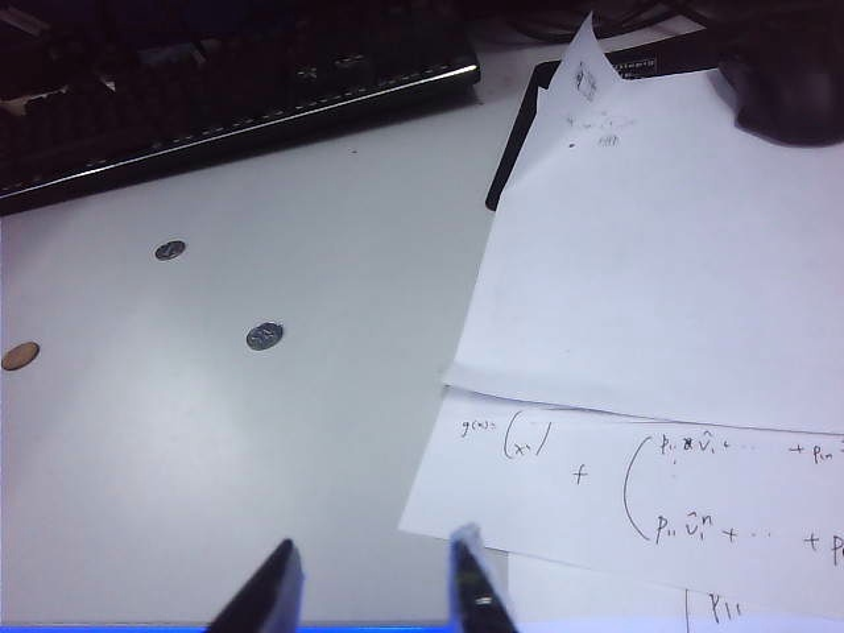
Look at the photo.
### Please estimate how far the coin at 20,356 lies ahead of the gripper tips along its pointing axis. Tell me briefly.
Estimated 20.2 centimetres.

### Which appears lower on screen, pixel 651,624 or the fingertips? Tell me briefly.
Pixel 651,624 is lower in the photo.

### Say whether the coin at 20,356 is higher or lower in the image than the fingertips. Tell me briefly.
In the image, the coin at 20,356 appears higher than the fingertips.

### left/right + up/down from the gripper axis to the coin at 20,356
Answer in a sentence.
The gripper should go 22.0 centimetres to the left and 11.0 centimetres down.

